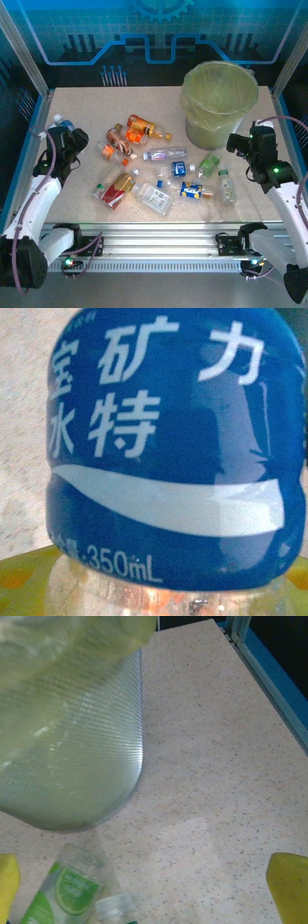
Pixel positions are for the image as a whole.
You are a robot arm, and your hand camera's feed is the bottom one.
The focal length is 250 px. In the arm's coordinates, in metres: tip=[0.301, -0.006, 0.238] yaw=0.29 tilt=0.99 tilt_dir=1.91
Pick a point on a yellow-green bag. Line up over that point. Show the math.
Yellow-green bag: at (9, 686)
Spot straight below the gripper: (157, 901)
Gap right in the image ≈ -0.059 m
Gap up in the image ≈ 0.075 m
Image right, in the arm's axes = (cos(yaw), sin(yaw)) = (cos(0.29), sin(0.29)) = (0.958, 0.286)
Image up, in the arm's axes = (-sin(yaw), cos(yaw)) = (-0.286, 0.958)
Move = gap right × image right + gap up × image up = -0.059 × (0.958, 0.286) + 0.075 × (-0.286, 0.958) = (-0.078, 0.055) m
Target = tip + move = (0.301, -0.006) + (-0.078, 0.055) = (0.223, 0.049) m
Length of the move = √((-0.078)² + 0.055²) = 0.095 m
Lined up already (within 0.02 m)? 0.095 ≥ 0.02, so no
